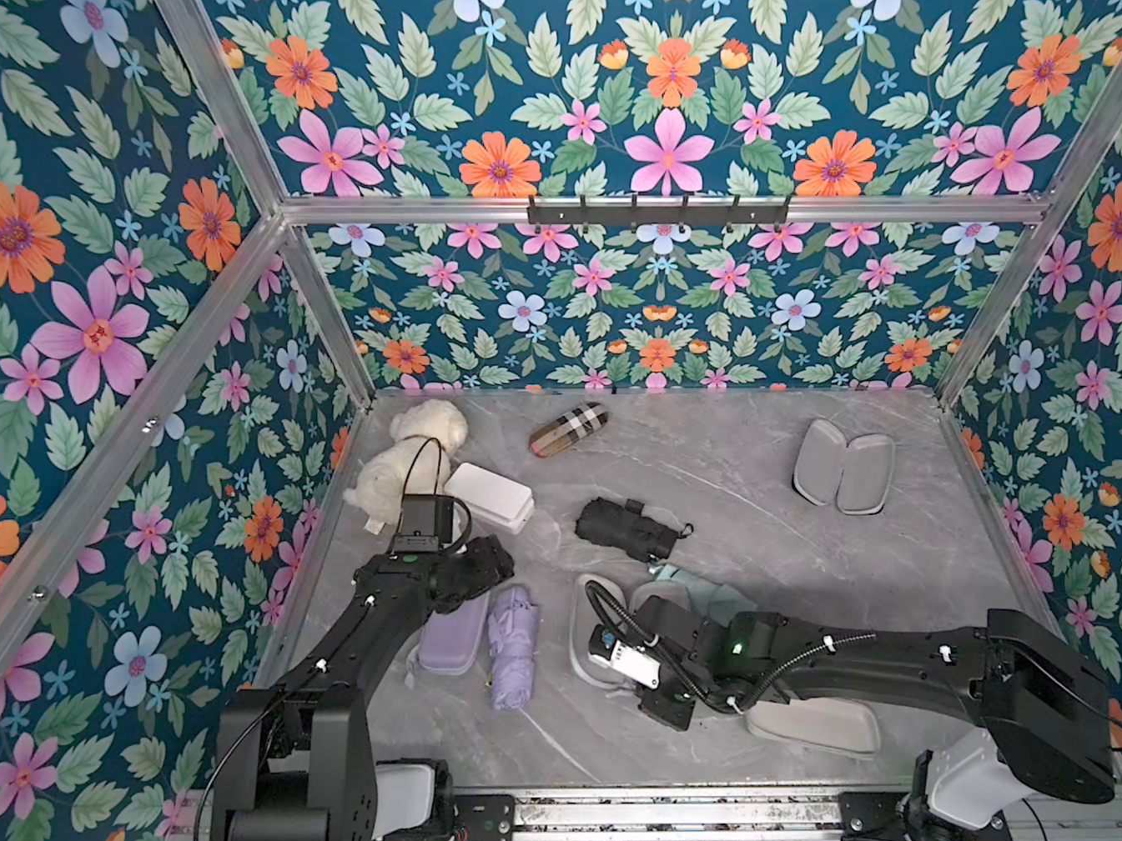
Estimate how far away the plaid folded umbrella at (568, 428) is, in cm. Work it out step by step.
Endpoints: (530, 451), (605, 404)
Physical size ≈ 16.6 cm
Apparent size = √((605 − 530)² + (451 − 404)²) = 89 px
Focal length ≈ 610 px
Depth = focal length × physical size / apparent size = 610 × 16.6 / 89 = 113.8 cm
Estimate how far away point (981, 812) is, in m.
0.60
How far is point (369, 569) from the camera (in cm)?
63.3
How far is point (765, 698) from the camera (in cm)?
57.7
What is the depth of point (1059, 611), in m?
0.97
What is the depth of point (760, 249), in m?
1.03
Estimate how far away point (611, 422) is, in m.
1.18
